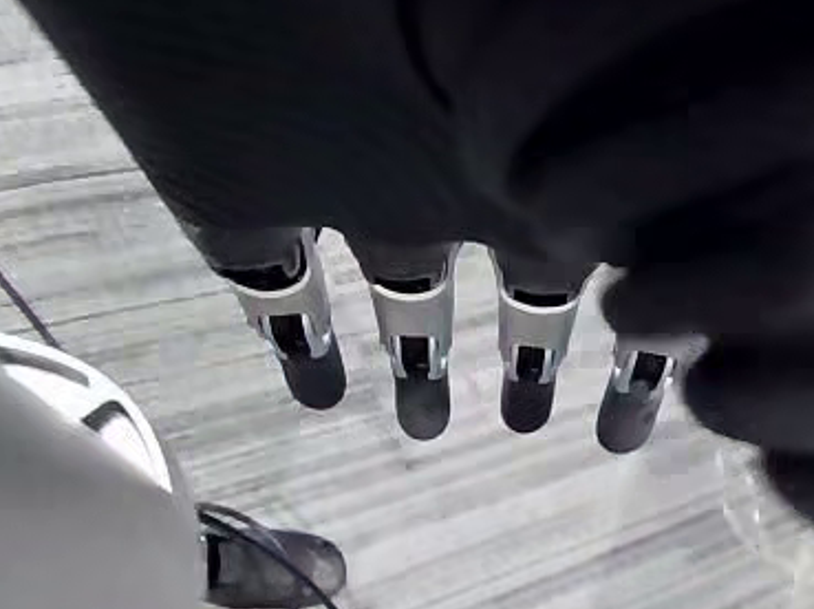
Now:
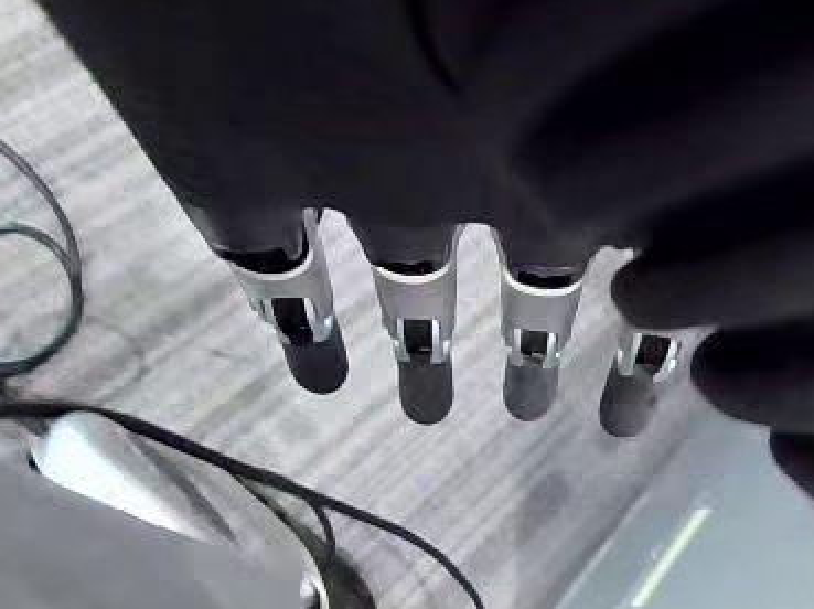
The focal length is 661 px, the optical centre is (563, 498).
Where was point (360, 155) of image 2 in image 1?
on the gripper
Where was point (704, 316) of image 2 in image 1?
on the gripper
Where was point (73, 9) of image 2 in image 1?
on the gripper
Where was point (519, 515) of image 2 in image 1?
out of view
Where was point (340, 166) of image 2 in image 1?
on the gripper
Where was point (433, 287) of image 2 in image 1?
moved
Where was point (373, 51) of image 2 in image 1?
on the gripper
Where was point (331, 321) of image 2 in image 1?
moved
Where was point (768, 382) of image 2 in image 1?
on the gripper
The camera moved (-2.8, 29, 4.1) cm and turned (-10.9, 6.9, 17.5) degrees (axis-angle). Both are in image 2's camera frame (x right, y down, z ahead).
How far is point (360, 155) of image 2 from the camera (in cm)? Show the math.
Same point in image 1: it moves with the camera, so can't triangulate
Estimated depth ≈ 7.3 cm
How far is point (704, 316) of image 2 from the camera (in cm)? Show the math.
Same point in image 1: it moves with the camera, so can't triangulate
Estimated depth ≈ 6.5 cm
